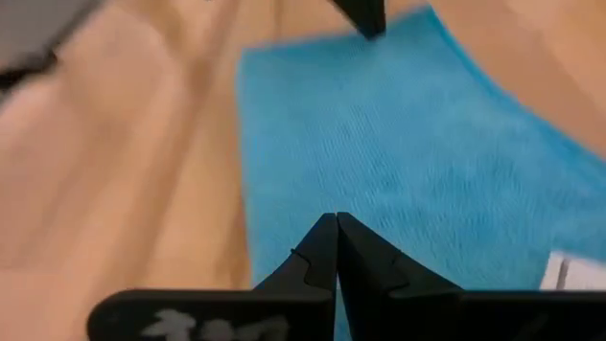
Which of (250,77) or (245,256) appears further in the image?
(250,77)

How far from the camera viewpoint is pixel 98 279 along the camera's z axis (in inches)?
5.76

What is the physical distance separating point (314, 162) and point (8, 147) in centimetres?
22.4

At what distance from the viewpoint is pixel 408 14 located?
0.814 ft

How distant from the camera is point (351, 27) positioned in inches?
10.17

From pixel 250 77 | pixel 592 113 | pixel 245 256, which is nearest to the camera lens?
pixel 245 256

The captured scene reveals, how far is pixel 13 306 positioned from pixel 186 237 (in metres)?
0.083

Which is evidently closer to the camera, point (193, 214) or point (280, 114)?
point (193, 214)

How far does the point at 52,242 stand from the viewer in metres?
0.163

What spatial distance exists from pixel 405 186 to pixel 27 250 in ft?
0.657

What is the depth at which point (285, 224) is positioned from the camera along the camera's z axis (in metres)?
0.152

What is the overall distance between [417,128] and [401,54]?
0.073 m

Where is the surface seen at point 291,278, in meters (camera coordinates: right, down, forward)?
(-0.002, 0.021, 0.061)

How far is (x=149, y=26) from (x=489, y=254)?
13.95 inches

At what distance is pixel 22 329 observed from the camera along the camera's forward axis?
13.6 cm

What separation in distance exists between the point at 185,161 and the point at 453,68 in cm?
18.2

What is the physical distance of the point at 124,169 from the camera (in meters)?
0.191

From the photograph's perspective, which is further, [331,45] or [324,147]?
[331,45]

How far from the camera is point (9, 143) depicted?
0.225 m

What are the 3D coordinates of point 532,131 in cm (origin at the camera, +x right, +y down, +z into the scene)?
(12.3, -2.1, 16.5)

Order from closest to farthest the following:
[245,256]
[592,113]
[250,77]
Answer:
[245,256]
[592,113]
[250,77]

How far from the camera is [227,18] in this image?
30.3 cm

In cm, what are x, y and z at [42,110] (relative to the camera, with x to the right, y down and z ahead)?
(-20.8, -4.8, 24.6)
